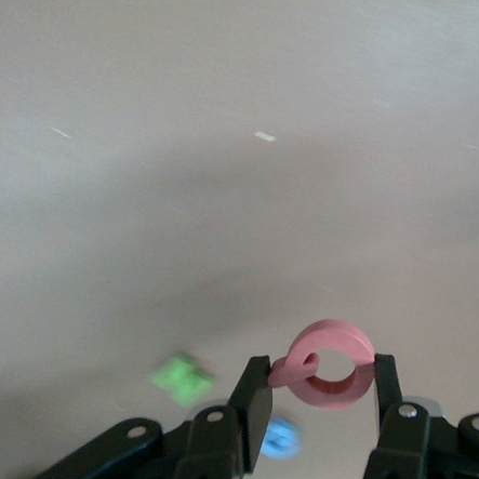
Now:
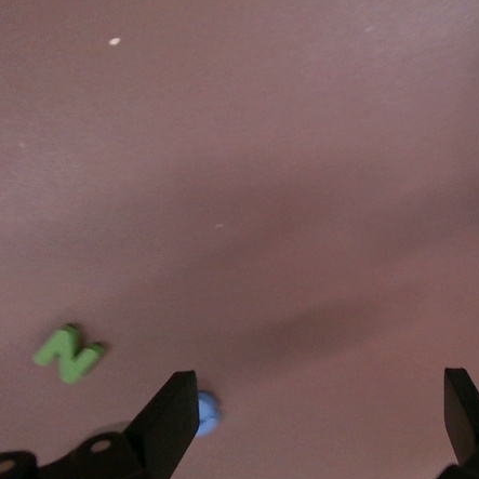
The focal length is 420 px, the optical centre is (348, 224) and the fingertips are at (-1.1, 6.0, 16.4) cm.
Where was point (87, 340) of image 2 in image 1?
[195, 368]
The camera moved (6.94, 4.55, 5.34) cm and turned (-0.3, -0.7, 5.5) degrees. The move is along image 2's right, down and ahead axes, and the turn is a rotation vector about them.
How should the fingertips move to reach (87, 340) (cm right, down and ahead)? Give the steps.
Same point in image 1: (195, 368)
Lens distortion: small
With the camera's turn undone = (195, 368) rotated by (0.3, 0.7, -5.5) degrees = (215, 379)
Shift in x = 215 - 87 = 128 px
Pixels from centre = 215 - 348 = -133 px
Depth = (focal length · move right - pixels from centre · move ahead) / shift = (420 · 6.94 - (-133) · 5.34) / 128 = (2914.8 - (-710.22)) / 128 = 3625.02 / 128 = 28.3 cm
Right of the camera ≈ -17.8 cm
Down from the camera ≈ 7.9 cm
Offset = (right, down, depth) - fingertips = (-17.8, 7.9, 28.3) - (-1.1, 6.0, 16.4) = (-16.7, 1.9, 11.9) cm
Between the fingers? no
